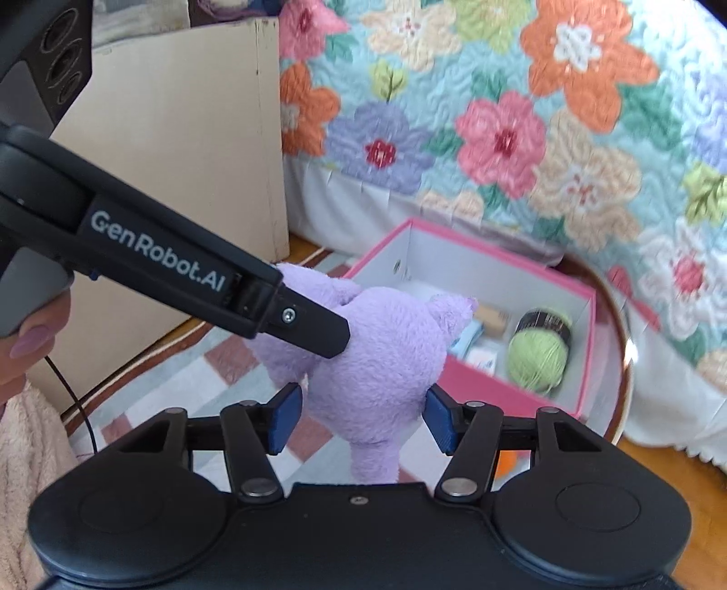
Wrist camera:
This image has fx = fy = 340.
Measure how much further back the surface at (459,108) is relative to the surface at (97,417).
How much farther the surface at (459,108) is than the surface at (97,417) from the camera: 3.2 in.
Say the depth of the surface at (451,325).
The surface at (451,325) appears at a camera distance of 6.4 in.
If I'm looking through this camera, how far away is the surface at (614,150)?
The range from the camera to the surface at (614,150) is 9.8 in.
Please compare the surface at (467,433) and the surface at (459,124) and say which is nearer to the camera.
Comparing how far the surface at (467,433) and the surface at (459,124) are from the camera, the nearer is the surface at (467,433).
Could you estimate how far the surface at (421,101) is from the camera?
From the lens, the surface at (421,101) is about 16.2 in away.
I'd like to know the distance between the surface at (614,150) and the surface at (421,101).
Taking depth into account, the surface at (614,150) and the surface at (421,101) are 10.8 in apart.
